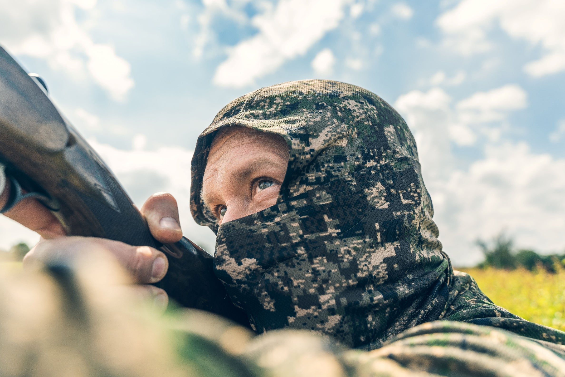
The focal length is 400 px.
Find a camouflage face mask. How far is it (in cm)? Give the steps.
Location: (338, 222)
Opposite edges: (254, 91), (406, 329)
Span in the image = √((406 − 254)² + (329 − 91)²) = 282 px
Real span ≈ 32.0 cm
Depth = focal length × real span / span in the image = 400 × 32.0 / 282 = 45.4 cm
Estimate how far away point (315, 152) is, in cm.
47.3
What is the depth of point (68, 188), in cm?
35.5
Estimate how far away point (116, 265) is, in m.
0.339
